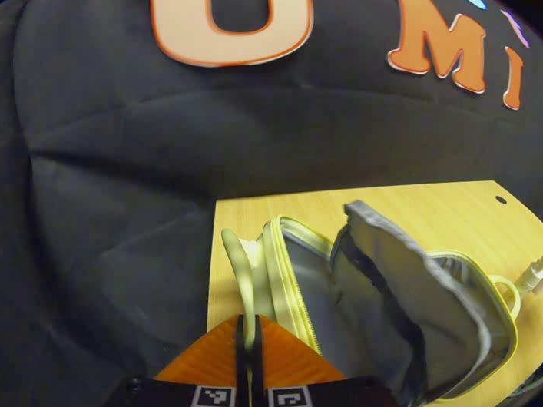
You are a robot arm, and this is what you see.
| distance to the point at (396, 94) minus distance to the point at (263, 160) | -14.5 cm. |
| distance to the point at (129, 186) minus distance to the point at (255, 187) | -11.0 cm. |
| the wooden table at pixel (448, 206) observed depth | 64.3 cm. |
